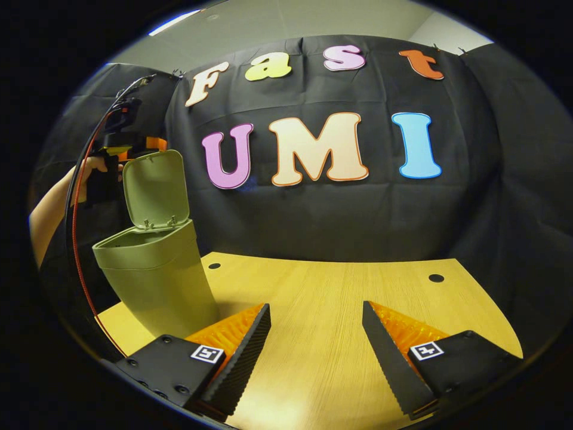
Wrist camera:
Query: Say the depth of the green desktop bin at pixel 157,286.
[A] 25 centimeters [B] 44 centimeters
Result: [A] 25 centimeters
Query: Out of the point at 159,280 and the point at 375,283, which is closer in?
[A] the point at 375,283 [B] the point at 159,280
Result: [B] the point at 159,280
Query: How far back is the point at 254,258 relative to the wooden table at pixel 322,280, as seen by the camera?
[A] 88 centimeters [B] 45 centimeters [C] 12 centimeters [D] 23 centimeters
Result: [D] 23 centimeters
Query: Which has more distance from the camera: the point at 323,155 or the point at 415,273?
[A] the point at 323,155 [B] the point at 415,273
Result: [A] the point at 323,155
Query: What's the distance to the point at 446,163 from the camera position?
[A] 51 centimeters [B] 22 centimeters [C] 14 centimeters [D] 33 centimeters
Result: [A] 51 centimeters
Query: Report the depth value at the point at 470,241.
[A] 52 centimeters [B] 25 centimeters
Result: [A] 52 centimeters
